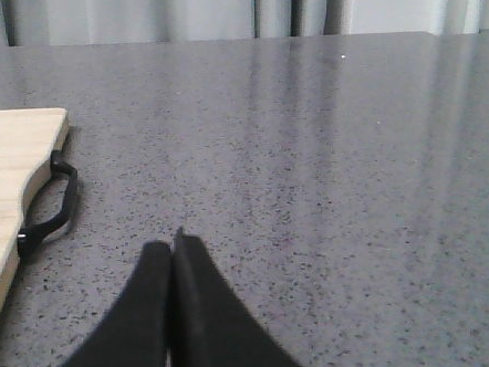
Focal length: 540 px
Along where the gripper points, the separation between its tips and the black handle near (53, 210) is 19.7 cm.
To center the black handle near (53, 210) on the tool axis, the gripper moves 7.4 cm to the left and 9.1 cm down.
